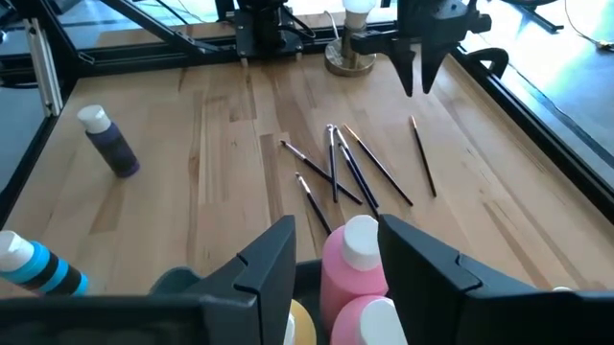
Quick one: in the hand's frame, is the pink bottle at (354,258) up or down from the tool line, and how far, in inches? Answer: Down 2.1 inches.
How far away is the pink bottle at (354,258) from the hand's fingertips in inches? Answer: 3.0 inches.
